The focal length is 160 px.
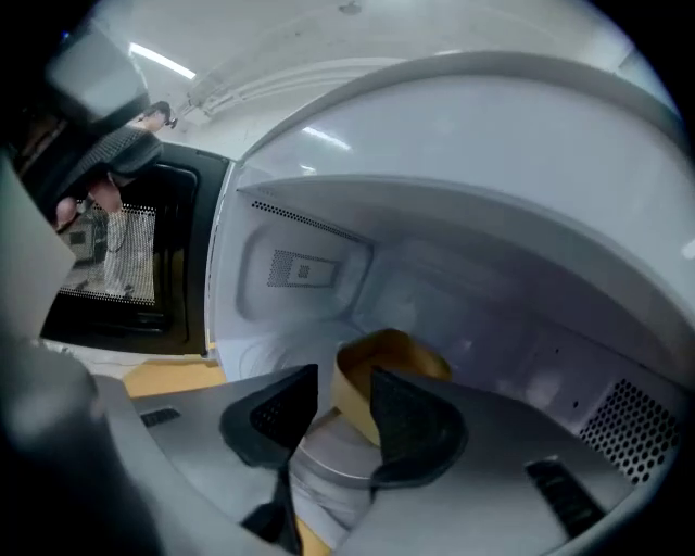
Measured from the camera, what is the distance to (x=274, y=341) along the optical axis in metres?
0.206

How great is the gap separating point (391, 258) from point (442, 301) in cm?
12.0

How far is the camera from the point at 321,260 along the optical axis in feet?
0.875

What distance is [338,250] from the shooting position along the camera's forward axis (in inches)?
10.77

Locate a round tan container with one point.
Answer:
[404, 353]

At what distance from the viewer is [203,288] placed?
142 millimetres

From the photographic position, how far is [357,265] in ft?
1.024

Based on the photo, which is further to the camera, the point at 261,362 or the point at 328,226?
the point at 328,226

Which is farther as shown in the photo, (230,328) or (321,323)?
(321,323)

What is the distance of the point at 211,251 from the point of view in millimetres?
134

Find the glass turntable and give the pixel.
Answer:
(327, 457)

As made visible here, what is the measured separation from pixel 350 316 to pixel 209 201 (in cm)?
29.1

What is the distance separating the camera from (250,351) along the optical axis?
17.5 centimetres

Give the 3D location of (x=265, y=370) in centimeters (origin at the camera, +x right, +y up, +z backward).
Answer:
(-9.1, -9.9, -15.8)

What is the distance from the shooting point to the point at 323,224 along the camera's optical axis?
209 mm

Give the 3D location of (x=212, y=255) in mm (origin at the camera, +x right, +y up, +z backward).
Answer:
(-135, 26, -135)

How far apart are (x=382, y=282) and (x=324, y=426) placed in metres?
0.255

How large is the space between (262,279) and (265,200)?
0.337ft

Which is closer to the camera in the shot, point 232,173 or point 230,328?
point 232,173
